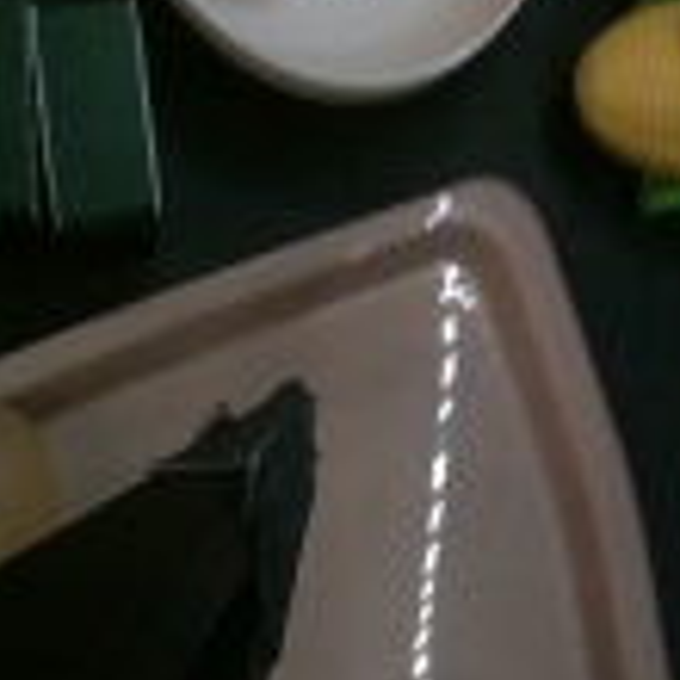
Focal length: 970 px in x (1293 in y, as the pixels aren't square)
How far does the camera sit from the pink tray at x=343, y=602?
roughly 243 millimetres
Distance from pixel x=336, y=522 to the pink tray at x=343, y=602?
roughly 15 millimetres
From this vantage point, how far off is pixel x=380, y=336?
roughly 254 millimetres
From the camera's point of view, is pixel x=336, y=522 more than 470 millimetres away? Answer yes or no.
no
Where along the depth axis is pixel x=318, y=355, counting from the camera?
roughly 250 millimetres
how about pixel x=578, y=268, is it farther than 130 millimetres from the camera
Answer yes or no.
yes
Say the depth of pixel x=664, y=157.
roughly 259 millimetres
